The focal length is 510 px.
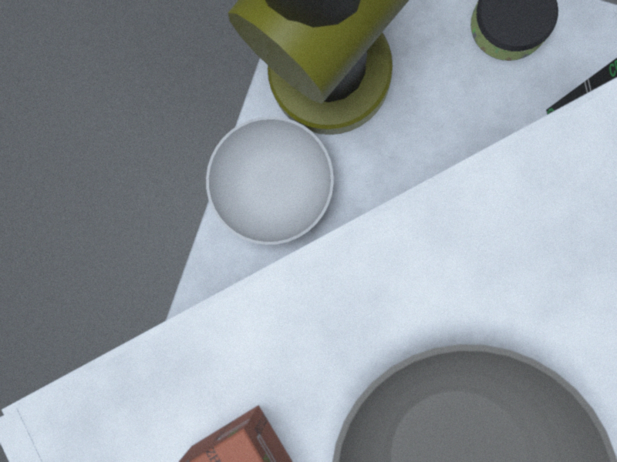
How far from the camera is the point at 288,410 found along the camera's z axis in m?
0.28

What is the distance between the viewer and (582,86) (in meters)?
0.48

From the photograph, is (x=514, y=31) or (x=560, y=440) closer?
(x=560, y=440)

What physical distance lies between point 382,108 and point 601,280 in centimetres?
36.5

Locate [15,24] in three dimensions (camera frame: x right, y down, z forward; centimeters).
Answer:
(-86.1, -60.9, 150.4)

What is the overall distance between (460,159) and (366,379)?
36.7cm

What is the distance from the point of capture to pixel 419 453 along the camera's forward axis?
0.876 feet

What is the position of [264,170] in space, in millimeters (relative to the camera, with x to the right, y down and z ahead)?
(-50, -70, 590)

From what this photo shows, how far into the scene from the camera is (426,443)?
26.7 centimetres

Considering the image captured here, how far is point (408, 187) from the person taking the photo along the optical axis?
1.898 ft

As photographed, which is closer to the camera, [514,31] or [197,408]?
[197,408]

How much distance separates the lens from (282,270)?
281 millimetres

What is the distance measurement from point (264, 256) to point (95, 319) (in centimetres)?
104.4

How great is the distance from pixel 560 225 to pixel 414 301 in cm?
8.6

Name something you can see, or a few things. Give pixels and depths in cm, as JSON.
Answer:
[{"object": "bowl", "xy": [269, 180], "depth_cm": 58.9}]

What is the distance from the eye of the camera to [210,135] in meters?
1.44

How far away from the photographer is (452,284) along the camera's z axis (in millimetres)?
273

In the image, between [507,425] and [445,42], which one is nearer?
[507,425]
